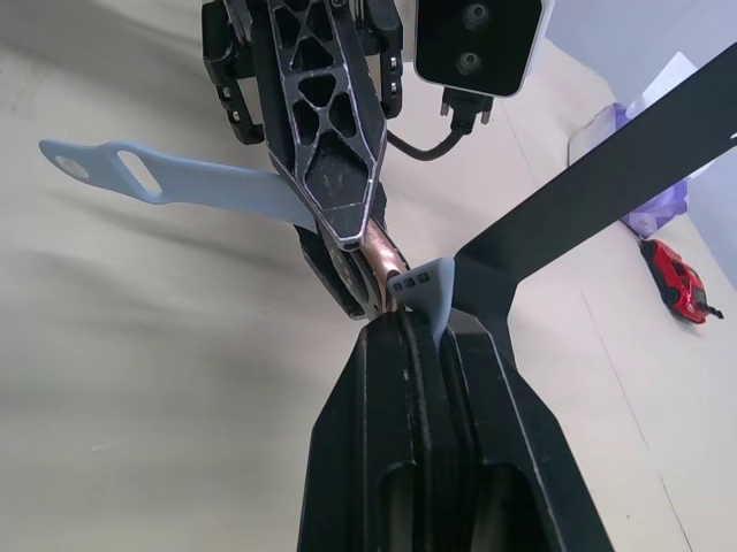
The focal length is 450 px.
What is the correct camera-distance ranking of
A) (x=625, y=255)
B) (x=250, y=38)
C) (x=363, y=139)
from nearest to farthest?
(x=363, y=139)
(x=250, y=38)
(x=625, y=255)

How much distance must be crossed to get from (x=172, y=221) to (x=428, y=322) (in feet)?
0.49

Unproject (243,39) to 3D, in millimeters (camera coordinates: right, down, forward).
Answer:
(-34, -64, 122)

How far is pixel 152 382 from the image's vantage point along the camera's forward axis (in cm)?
15.5

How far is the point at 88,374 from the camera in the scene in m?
0.15

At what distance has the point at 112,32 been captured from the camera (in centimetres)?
22.9

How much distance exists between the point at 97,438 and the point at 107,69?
6.79 inches

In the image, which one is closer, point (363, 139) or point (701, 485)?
point (363, 139)

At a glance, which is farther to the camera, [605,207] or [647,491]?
[647,491]

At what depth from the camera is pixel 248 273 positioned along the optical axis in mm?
200

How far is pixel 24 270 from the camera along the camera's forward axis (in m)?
0.15

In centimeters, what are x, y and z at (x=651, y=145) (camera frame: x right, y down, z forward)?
(12.3, -5.6, 19.4)

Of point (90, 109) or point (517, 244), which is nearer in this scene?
point (90, 109)

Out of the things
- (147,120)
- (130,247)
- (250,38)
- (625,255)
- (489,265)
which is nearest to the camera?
(250,38)

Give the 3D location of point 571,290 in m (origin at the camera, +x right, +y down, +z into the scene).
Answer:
(0.163, 0.013, 0.361)

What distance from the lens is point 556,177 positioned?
0.22m

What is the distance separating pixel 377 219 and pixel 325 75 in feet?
0.11

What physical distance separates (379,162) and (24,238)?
5.39 inches

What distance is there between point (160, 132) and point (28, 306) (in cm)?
10.2

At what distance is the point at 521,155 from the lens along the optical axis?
0.44 m

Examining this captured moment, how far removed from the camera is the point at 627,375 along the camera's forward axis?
340mm

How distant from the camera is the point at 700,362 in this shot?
42.2 centimetres
